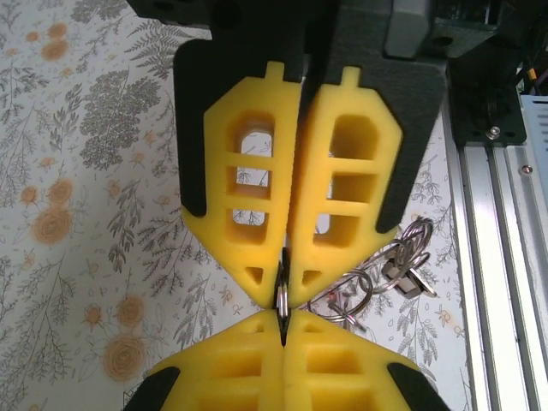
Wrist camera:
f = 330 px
What distance is the spot at (4,246) from the camera at? Write numbers in words. Answer: Fourteen inches
Depth estimate for the spot at (236,232), please. Write numbers in words. Answer: Three inches
The spot at (143,372): more than 18 inches from the lens or not? True or false? Answer: False
Check: the spot at (68,304) nearer than 17 inches to camera? True or false? Answer: True
what is distance of the spot at (424,301) to the camera
Write numbers in words. Answer: Twelve inches
How do the spot at (79,193) and the spot at (504,271) compare, which is closer to the camera? Answer: The spot at (504,271)
Taking depth into account, what's the distance between the spot at (79,193) and the spot at (68,304)? Write numbers in words. Answer: Five inches
Find the distance between the spot at (4,246) and the spot at (143,372). Write numbers in words. Answer: Nine inches
